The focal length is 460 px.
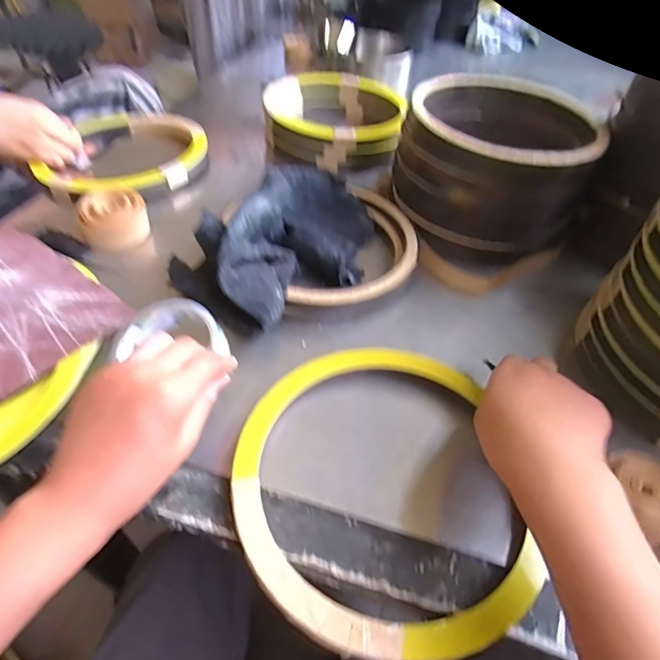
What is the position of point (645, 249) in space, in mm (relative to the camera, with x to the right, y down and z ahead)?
(260, -66, 377)

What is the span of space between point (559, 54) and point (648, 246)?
1040mm

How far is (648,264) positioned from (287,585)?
0.365 metres

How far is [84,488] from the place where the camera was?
0.257 m

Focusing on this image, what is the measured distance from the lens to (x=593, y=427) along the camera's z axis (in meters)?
0.277

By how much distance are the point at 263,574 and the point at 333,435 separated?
126mm

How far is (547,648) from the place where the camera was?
0.925 ft

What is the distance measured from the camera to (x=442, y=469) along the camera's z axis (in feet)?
1.189

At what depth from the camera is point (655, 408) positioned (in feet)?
1.208

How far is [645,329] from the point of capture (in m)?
0.370

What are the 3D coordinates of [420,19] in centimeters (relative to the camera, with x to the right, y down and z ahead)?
(20.3, -69.5, 102.5)

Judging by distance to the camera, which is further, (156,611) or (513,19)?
(513,19)

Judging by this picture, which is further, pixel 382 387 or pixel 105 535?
pixel 382 387

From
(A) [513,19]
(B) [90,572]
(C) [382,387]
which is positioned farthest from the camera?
(A) [513,19]

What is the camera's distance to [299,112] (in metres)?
0.764

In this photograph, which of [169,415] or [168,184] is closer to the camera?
[169,415]

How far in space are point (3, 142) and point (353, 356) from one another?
55.4 centimetres

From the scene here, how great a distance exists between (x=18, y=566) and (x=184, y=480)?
0.362ft

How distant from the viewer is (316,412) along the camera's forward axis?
393 mm

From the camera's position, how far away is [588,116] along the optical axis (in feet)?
1.889

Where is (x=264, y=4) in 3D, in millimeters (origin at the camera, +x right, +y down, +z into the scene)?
(-185, -923, 1296)

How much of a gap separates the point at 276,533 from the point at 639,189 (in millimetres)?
514

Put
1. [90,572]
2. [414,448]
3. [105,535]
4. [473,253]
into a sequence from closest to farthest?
[105,535], [414,448], [473,253], [90,572]
